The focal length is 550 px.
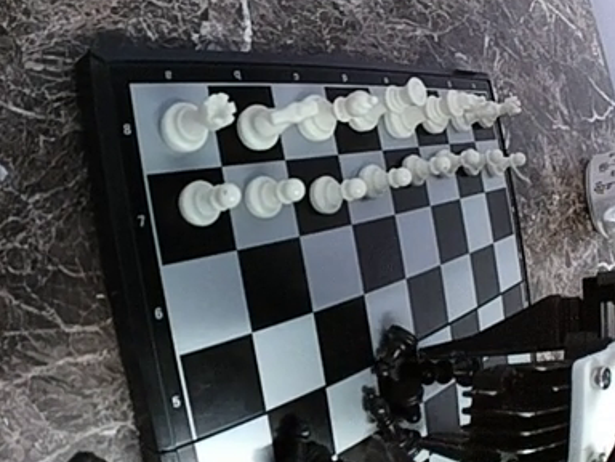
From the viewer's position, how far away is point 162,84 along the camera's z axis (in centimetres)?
18.8

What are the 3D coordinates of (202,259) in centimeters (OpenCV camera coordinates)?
(-3.7, 1.0, 19.3)

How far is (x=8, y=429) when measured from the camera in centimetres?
15.5

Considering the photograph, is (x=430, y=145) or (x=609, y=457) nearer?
(x=609, y=457)

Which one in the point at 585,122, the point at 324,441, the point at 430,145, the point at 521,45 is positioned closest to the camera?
the point at 324,441

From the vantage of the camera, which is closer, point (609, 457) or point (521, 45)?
point (609, 457)

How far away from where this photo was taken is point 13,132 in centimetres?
16.5

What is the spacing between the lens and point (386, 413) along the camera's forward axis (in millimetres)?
240

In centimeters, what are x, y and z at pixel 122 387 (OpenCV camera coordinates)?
(-6.4, 5.7, 18.4)

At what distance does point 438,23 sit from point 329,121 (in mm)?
176

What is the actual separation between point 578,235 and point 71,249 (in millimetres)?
458

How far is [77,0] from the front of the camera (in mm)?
184

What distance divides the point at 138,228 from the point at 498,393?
124 millimetres

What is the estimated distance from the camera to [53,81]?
0.176 m

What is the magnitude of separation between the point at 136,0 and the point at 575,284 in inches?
17.24

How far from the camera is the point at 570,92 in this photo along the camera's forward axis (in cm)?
52.2

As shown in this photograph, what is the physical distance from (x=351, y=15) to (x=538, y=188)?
231 millimetres

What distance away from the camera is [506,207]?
35.0cm

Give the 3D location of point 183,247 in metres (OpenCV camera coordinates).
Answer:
(-0.043, 0.006, 0.188)

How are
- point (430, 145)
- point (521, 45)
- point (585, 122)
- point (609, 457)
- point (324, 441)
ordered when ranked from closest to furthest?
point (609, 457)
point (324, 441)
point (430, 145)
point (521, 45)
point (585, 122)

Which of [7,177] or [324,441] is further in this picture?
[324,441]

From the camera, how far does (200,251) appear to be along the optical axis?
7.60 inches

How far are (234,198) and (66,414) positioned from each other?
0.094 metres
